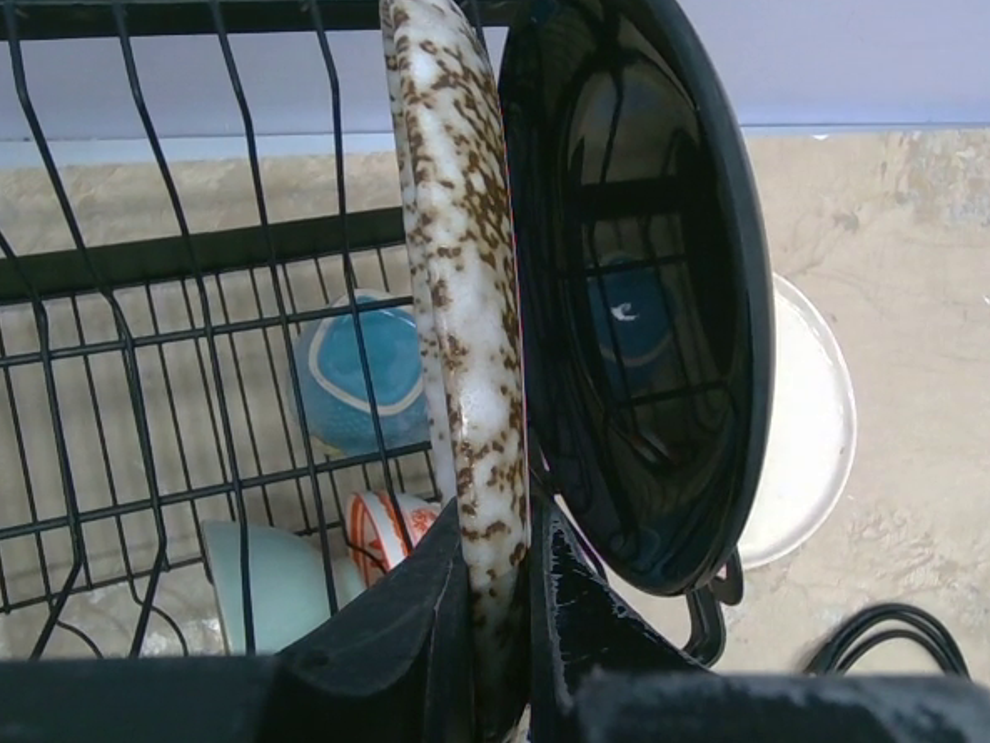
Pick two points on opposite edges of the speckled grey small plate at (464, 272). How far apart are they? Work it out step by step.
Actual span ≈ 1.6 cm
Edge pixels: (425, 390), (523, 379)
Span in the image = √((523 − 425)² + (390 − 379)²) = 99 px
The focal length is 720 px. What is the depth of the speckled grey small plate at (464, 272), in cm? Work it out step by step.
Depth = focal length × actual span ÷ span in the image = 720 × 1.6 ÷ 99 = 11.6 cm
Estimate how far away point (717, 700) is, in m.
0.03
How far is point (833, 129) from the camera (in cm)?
54.9
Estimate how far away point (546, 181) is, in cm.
17.6
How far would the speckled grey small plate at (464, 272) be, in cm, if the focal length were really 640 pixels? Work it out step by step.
Depth = focal length × actual span ÷ span in the image = 640 × 1.6 ÷ 99 = 10.3 cm
